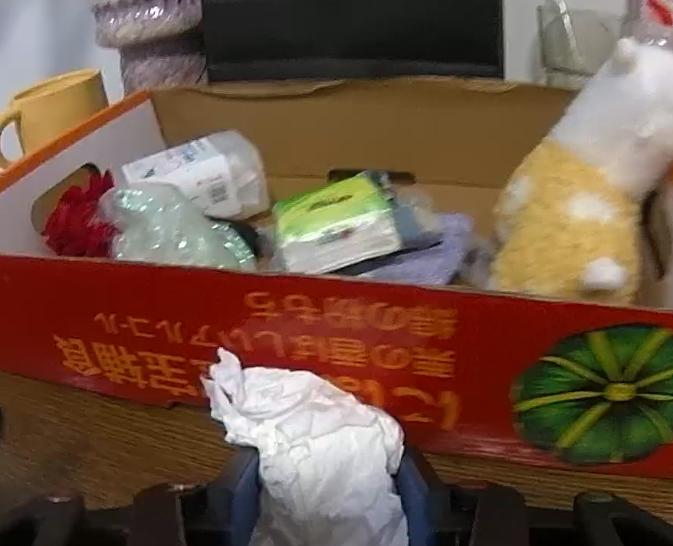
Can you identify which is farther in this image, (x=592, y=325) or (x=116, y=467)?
(x=116, y=467)

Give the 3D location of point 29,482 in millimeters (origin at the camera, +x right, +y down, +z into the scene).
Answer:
(-118, 78, 184)

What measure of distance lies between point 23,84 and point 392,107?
2.166 ft

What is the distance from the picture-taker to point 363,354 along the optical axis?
16.5 centimetres

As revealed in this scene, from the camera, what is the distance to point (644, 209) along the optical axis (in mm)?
263

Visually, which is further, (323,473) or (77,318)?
(77,318)

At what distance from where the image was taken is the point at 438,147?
0.361 meters

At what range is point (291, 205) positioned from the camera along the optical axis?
0.265m

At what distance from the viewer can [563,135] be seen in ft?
0.767

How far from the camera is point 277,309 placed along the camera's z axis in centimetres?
16.4

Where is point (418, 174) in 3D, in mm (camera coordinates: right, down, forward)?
(55, -66, 374)

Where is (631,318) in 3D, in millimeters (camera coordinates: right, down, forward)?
(76, 10, 133)

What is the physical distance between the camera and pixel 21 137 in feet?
1.576

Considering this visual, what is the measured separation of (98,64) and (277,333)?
660 millimetres

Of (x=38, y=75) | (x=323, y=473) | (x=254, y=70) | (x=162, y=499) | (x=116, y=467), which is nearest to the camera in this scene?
(x=162, y=499)

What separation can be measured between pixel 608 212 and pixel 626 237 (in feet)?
0.040

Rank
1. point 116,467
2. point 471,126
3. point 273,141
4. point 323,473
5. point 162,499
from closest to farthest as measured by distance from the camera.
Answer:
point 162,499 < point 323,473 < point 116,467 < point 471,126 < point 273,141

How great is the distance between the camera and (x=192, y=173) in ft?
1.021

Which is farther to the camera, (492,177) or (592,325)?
(492,177)

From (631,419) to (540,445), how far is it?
0.031 m

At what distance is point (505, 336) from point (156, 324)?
0.110 meters

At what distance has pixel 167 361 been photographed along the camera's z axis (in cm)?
19.3

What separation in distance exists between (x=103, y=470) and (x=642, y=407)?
0.605ft
